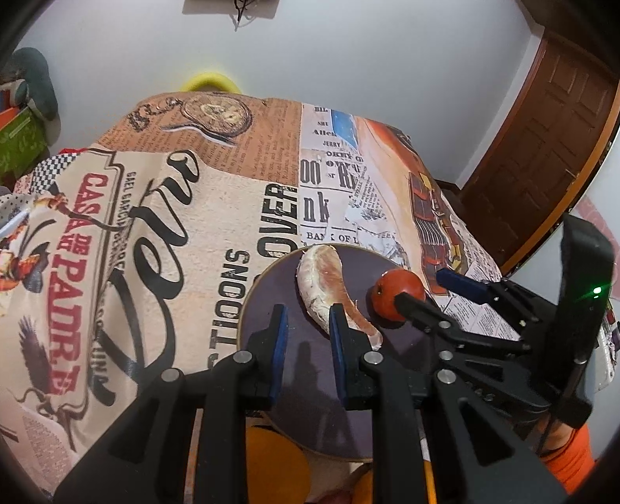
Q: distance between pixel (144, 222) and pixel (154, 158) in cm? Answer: about 12.1 cm
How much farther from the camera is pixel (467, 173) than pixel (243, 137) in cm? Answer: about 145.7 cm
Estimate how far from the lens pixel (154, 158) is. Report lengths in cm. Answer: about 24.3 cm
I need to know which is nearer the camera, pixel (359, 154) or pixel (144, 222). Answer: pixel (144, 222)
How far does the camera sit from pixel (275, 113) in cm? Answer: about 40.8 cm
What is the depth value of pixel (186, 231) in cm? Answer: about 21.5 cm
